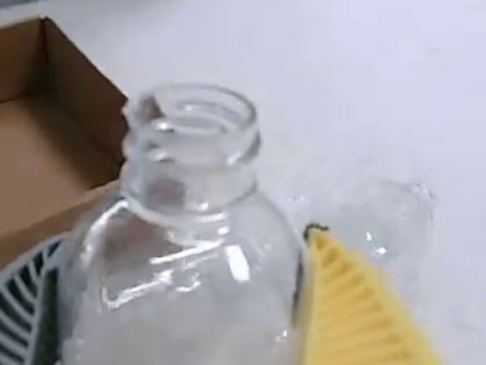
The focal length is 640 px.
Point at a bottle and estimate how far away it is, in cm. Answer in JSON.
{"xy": [181, 277], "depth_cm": 10.4}
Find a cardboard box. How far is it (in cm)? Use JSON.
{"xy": [7, 122], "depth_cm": 42.6}
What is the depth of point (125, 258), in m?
0.106
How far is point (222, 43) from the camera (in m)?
0.536
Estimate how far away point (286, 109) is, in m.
0.456
